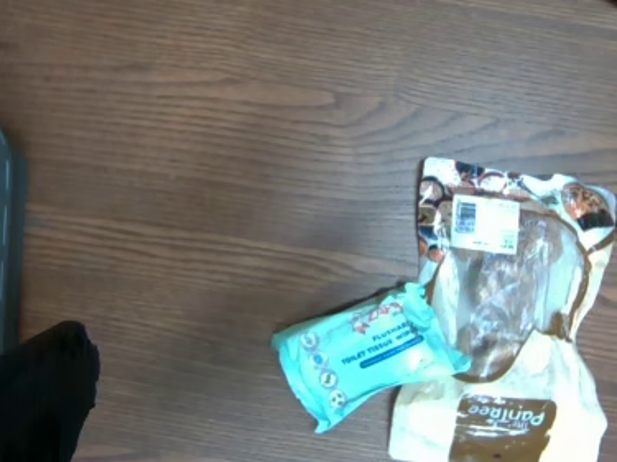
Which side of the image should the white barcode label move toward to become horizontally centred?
Left
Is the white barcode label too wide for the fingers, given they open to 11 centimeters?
No
